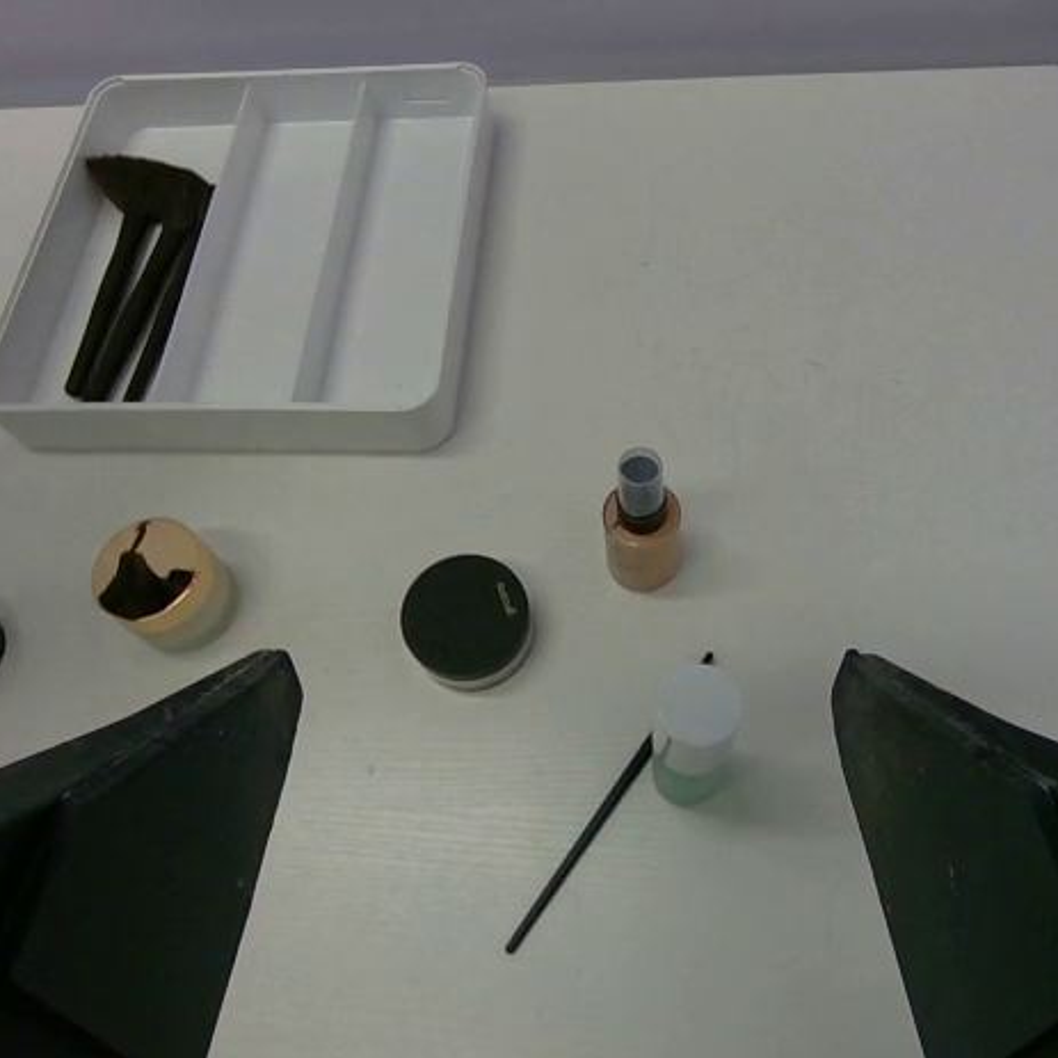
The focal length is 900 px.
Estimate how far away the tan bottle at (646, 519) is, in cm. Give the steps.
Real size ≈ 3.4 cm
Opposite edges: (604, 519), (679, 519)
Size in pixels = 679 - 604 = 75 px
Depth = focal length · real size / size in pixels = 900 · 3.4 / 75 = 40.8 cm
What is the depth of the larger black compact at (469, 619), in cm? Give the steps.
Real size ≈ 6.6 cm
Opposite edges: (422, 573), (518, 668)
Size in pixels = √((518 - 422)² + (668 - 573)²) = 135 px
Depth = focal length · real size / size in pixels = 900 · 6.6 / 135 = 44.0 cm
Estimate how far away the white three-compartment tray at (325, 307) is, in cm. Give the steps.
Real size ≈ 27.5 cm
Opposite edges: (26, 259), (474, 259)
Size in pixels = 474 - 26 = 448 px
Depth = focal length · real size / size in pixels = 900 · 27.5 / 448 = 55.2 cm
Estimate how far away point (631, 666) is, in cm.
43.8
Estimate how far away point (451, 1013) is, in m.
0.380
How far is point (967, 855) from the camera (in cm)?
9.7
